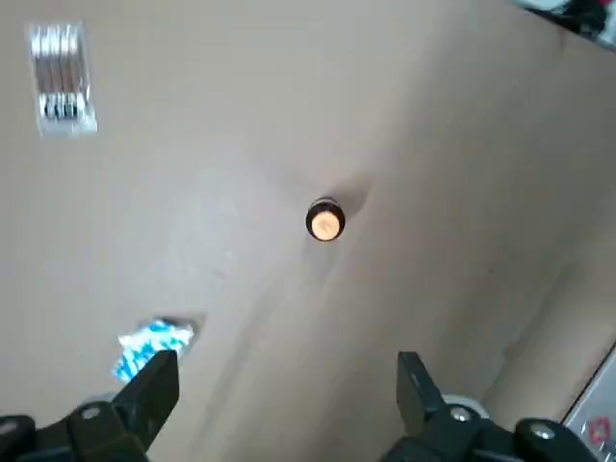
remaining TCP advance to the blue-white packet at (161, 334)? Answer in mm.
About 341 mm along the axis.

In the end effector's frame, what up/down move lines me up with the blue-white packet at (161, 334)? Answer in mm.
The gripper should go 129 mm down.

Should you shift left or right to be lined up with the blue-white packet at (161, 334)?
That's left.

